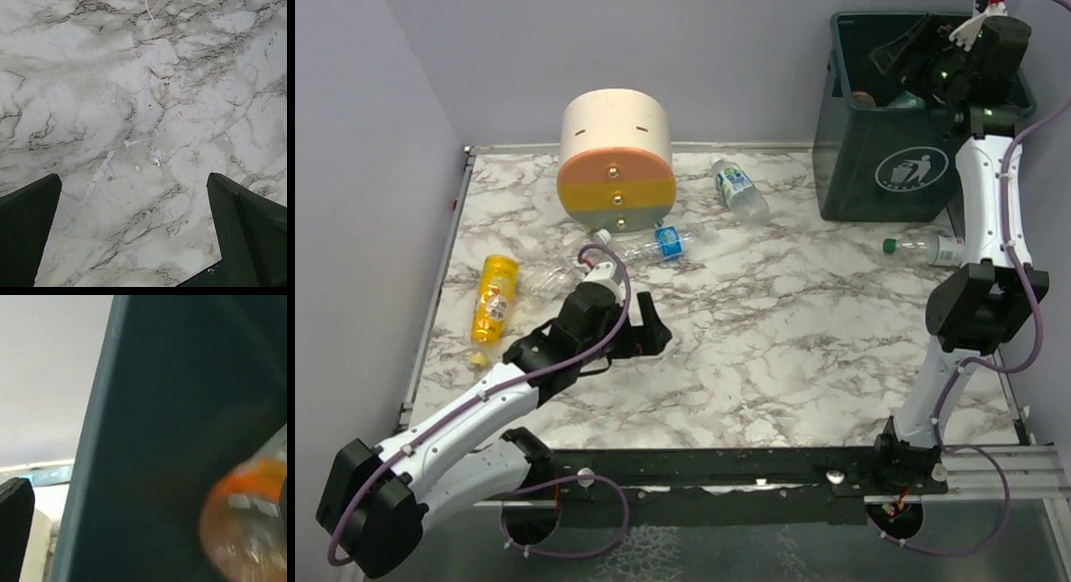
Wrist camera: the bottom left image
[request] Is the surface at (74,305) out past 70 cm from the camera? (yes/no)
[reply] No.
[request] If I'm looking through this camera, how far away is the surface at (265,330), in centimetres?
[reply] 33.5 cm.
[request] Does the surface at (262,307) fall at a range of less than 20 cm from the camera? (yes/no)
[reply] No.
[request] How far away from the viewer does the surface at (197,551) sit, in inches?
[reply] 10.5 in.
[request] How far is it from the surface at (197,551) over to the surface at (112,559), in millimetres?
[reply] 66 mm.
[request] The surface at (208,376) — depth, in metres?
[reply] 0.293 m.
